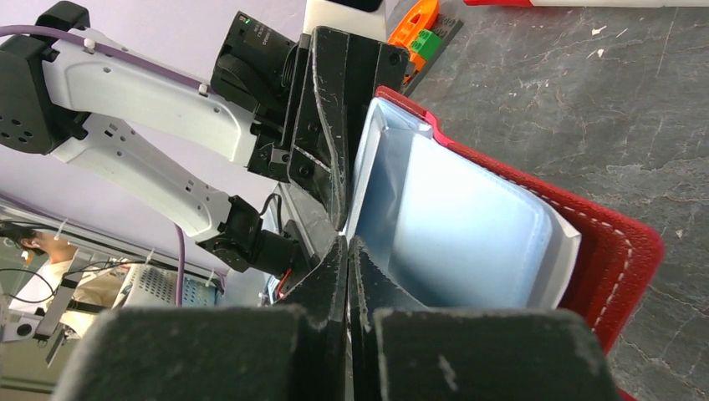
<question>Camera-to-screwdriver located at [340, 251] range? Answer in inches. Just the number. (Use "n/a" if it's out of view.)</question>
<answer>n/a</answer>
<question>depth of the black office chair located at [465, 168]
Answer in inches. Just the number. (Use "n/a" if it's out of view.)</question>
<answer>n/a</answer>
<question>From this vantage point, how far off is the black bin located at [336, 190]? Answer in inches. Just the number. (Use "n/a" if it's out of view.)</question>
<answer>n/a</answer>
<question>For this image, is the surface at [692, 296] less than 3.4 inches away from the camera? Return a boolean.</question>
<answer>false</answer>
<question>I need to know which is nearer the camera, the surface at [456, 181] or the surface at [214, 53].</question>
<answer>surface at [456, 181]</answer>
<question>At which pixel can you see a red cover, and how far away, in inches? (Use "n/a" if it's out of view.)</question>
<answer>[623, 251], 3.3 inches</answer>
